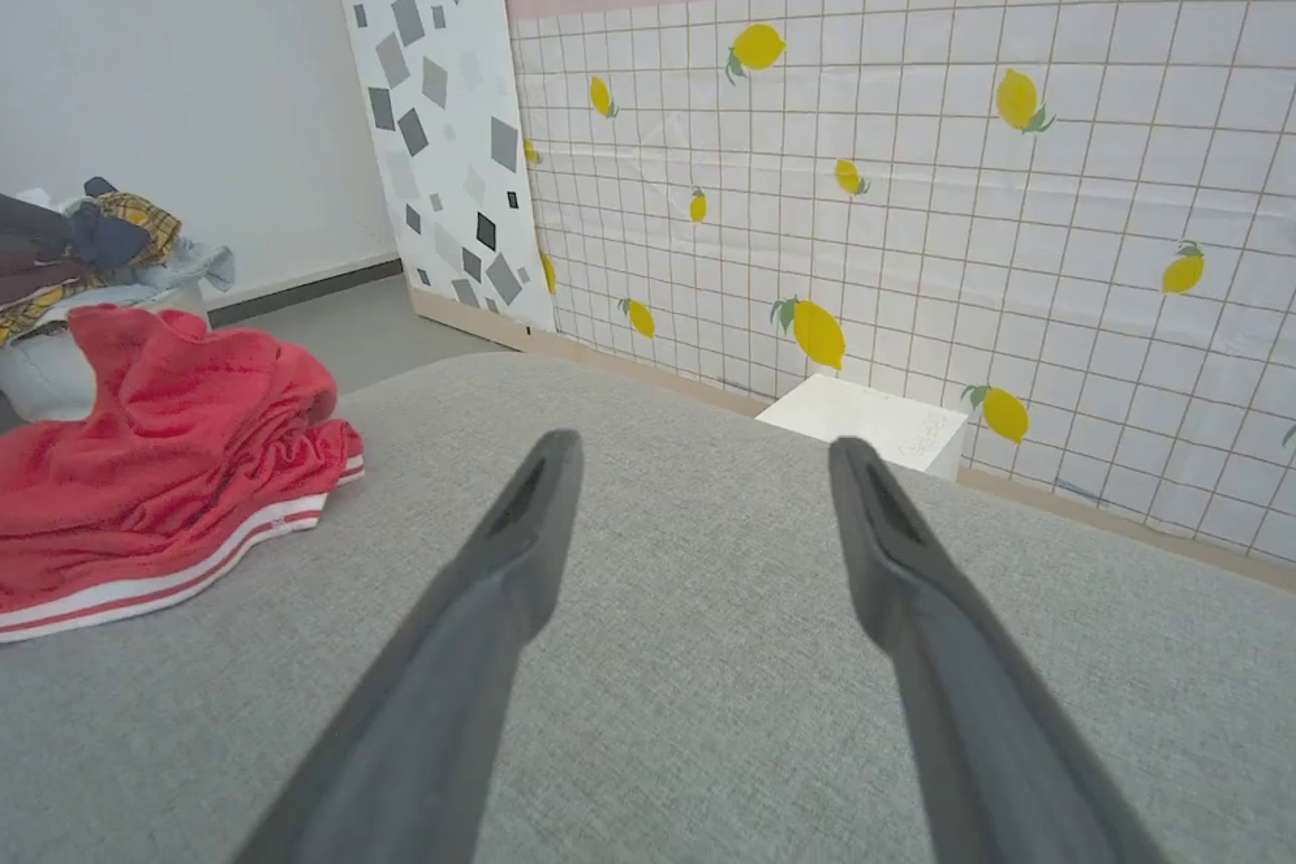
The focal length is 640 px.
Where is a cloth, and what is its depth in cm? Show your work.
Position in the image: (124, 501)
Endpoints: (51, 632), (259, 331)
Size in the image = √((259 − 51)² + (632 − 331)²) = 366 px
Real size ≈ 15.0 cm
Distance from the camera = focal length × real size / size in the image = 640 × 15.0 / 366 = 26.2 cm
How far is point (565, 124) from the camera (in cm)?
105.5
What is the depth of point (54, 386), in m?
1.100
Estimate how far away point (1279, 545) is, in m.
0.645
